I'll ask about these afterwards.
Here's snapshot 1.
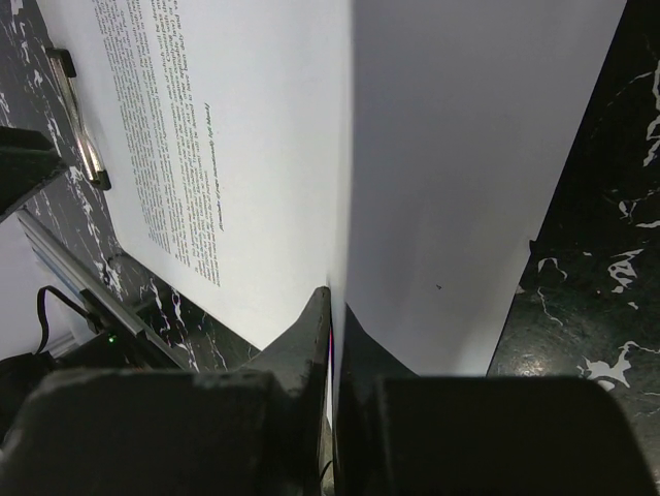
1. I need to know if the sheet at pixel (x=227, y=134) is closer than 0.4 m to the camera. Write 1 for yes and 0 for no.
1
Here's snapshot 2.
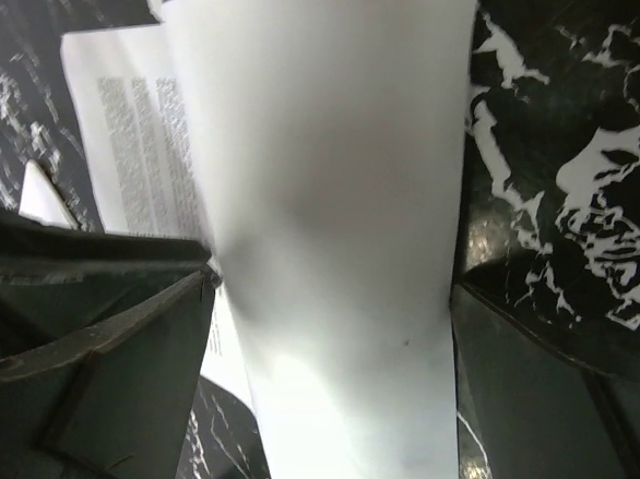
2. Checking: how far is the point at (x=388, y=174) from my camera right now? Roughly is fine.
0.14 m
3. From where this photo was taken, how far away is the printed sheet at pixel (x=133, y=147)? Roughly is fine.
0.25 m
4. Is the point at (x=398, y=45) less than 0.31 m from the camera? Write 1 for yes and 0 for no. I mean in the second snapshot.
1
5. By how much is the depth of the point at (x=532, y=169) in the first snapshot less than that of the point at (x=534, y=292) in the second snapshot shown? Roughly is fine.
0.02 m
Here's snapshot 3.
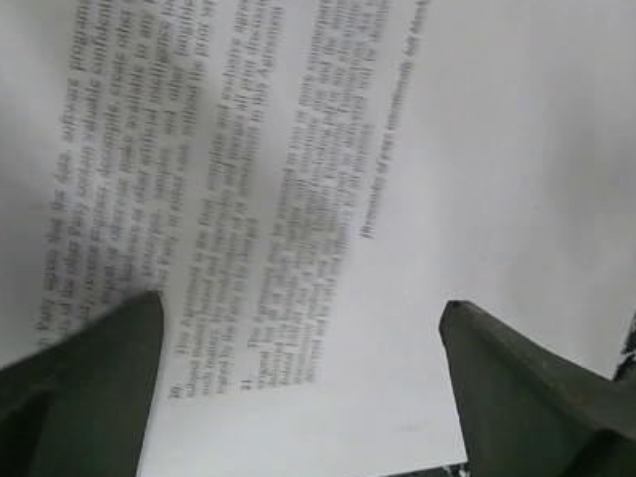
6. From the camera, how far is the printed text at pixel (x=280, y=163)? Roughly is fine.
0.16 m
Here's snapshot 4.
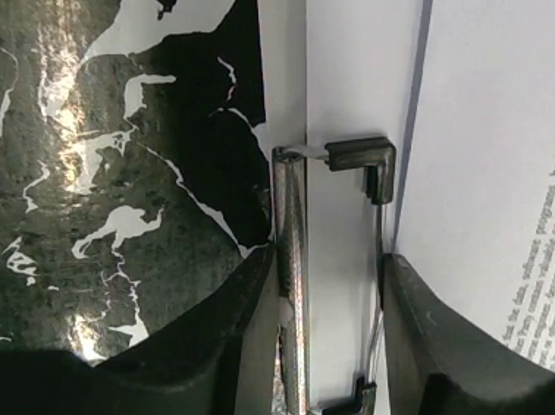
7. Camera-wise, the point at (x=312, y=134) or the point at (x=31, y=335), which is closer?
The point at (x=312, y=134)
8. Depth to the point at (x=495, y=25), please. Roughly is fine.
0.11 m
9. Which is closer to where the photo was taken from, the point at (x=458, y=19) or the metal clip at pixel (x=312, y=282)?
The point at (x=458, y=19)
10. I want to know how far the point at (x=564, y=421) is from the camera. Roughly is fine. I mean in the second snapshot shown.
0.08 m
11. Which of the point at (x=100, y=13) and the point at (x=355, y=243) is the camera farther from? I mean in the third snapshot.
The point at (x=355, y=243)
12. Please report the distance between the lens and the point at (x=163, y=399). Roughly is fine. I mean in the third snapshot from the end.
0.12 m
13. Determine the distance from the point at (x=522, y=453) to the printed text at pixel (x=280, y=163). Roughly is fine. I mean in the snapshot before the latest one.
0.09 m
